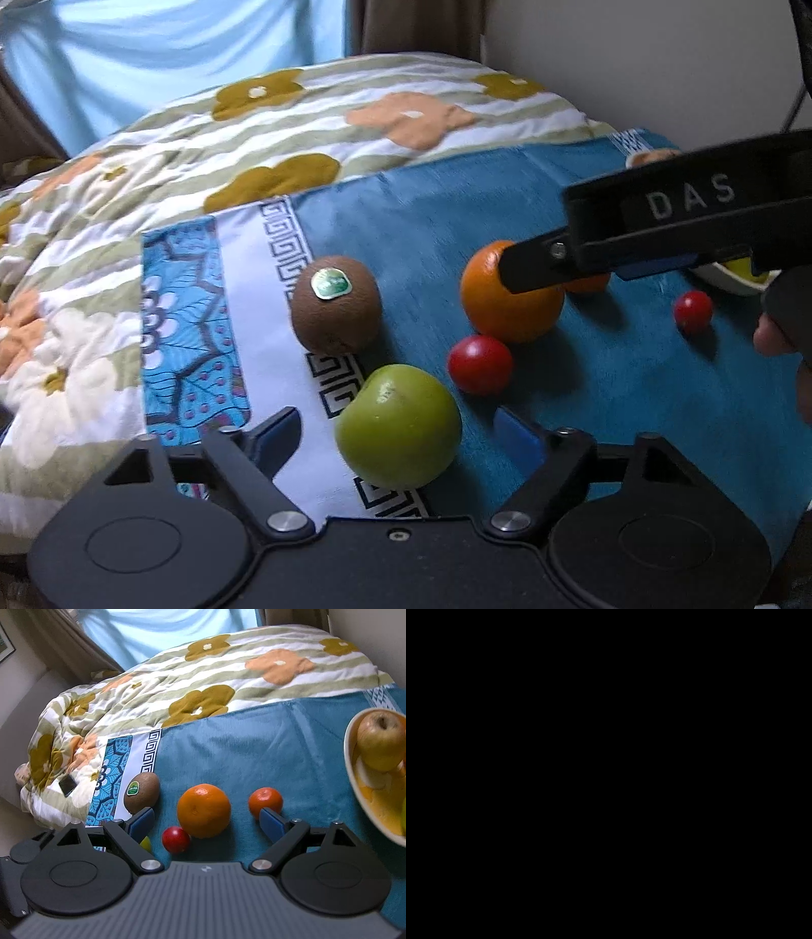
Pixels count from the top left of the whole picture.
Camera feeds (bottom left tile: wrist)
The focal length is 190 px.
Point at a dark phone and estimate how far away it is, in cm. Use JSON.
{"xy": [67, 785], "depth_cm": 67.5}
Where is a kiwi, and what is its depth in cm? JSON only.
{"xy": [141, 793], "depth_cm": 23.2}
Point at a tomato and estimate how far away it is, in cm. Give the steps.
Pixel: (176, 839)
Edge pixels: (164, 829), (185, 850)
Apparent span = √((185 − 164)² + (850 − 829)²) = 30 px
Real span ≈ 3.2 cm
Distance from the camera = focal length × real span ÷ apparent span = 190 × 3.2 ÷ 30 = 20.3 cm
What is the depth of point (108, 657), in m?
1.245
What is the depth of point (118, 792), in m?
0.291
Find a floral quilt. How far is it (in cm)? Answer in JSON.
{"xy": [177, 684], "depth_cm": 81.4}
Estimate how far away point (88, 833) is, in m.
0.077
